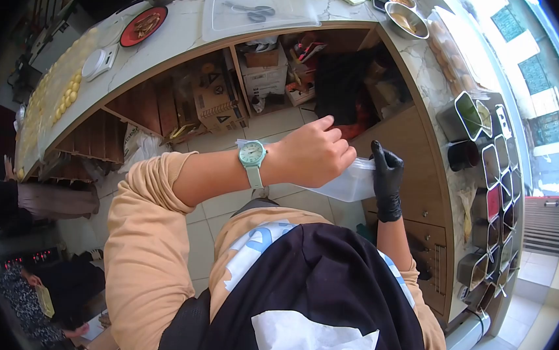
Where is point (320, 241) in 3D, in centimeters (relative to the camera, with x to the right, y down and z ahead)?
(5.0, 8.1, 23.6)

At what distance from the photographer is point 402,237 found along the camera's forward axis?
0.317 m

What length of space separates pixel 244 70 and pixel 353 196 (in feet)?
2.928

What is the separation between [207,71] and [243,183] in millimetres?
869

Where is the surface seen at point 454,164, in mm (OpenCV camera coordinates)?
(564, -40, 471)

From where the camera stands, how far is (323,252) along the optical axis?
23.0 cm

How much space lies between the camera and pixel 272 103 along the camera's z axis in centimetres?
125.6

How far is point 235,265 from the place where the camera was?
0.195 meters

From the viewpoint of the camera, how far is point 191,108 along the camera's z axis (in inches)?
35.69

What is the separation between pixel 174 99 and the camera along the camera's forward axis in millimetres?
979

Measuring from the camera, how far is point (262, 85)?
1.076m

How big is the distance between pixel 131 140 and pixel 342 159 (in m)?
1.224

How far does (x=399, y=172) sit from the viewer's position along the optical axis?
302mm

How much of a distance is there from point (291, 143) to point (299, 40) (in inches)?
42.02

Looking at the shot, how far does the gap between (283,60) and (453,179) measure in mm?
922

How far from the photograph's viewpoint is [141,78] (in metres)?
0.520

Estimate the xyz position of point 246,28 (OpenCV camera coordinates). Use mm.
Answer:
(-98, -438, 483)

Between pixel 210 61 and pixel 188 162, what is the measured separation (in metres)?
0.901
